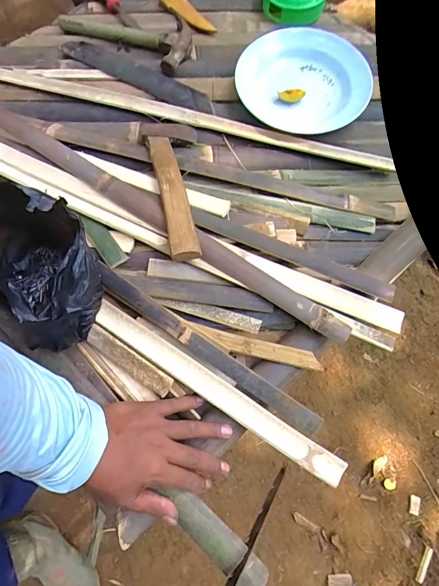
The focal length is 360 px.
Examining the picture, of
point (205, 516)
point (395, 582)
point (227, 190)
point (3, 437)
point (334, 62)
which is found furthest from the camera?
point (395, 582)

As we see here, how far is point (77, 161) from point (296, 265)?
0.344 meters

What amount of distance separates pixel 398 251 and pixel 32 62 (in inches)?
28.38

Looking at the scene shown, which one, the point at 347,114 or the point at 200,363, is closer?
the point at 200,363

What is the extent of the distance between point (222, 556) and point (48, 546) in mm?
768

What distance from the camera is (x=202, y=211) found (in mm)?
504

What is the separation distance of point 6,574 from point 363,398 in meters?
0.959

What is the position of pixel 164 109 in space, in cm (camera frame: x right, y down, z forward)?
(-9.1, -30.5, 59.7)

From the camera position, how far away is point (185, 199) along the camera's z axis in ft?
1.587

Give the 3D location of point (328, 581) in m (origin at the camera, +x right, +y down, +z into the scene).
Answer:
(0.286, 0.761, 0.948)

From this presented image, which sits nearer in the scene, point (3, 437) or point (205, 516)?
point (3, 437)

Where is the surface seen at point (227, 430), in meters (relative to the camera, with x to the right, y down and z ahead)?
(0.009, 0.159, 0.416)

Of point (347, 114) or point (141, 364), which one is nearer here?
point (141, 364)

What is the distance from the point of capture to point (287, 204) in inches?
21.19

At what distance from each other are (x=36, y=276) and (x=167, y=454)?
0.911 feet

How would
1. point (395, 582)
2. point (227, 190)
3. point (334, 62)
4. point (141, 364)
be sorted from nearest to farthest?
point (141, 364) → point (227, 190) → point (334, 62) → point (395, 582)

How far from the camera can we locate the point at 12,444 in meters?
0.279

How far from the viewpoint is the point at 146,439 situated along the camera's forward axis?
0.380 meters

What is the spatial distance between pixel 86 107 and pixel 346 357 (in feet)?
3.171

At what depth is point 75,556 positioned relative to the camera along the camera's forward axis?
36.35 inches

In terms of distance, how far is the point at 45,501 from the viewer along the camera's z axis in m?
1.007

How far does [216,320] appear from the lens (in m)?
0.467

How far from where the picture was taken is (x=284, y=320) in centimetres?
46.9
